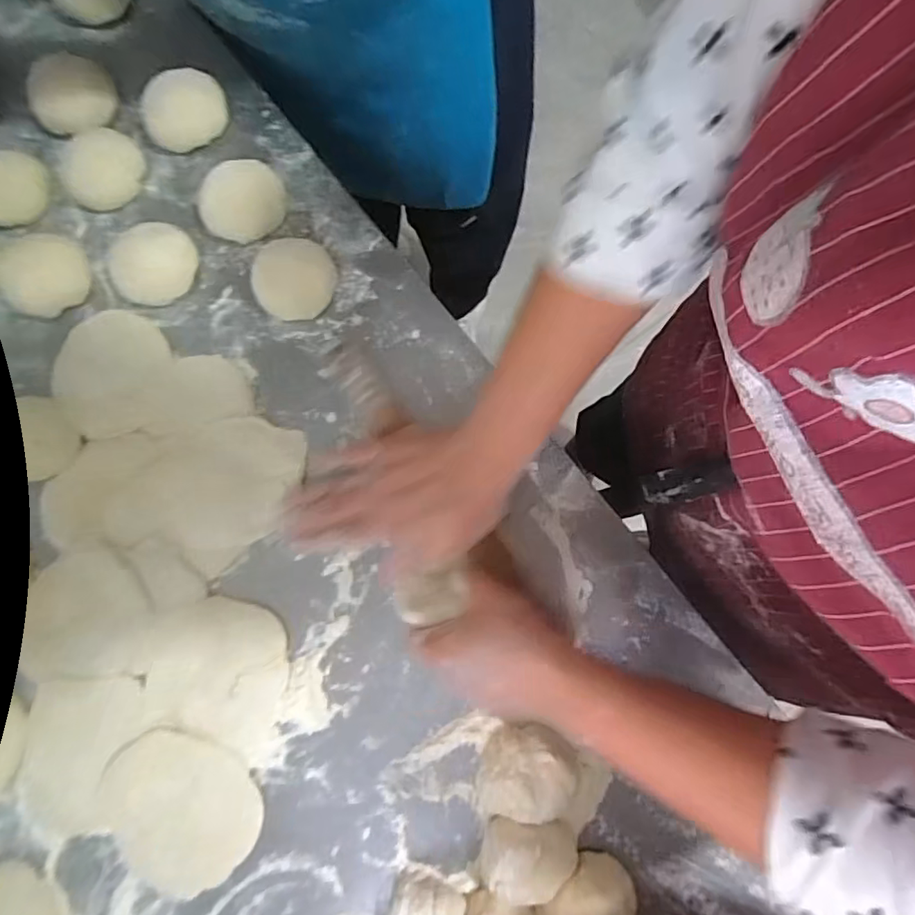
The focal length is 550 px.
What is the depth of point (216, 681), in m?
0.399
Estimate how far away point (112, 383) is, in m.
0.446
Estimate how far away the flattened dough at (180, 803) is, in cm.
38.6
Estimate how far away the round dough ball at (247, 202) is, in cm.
46.5
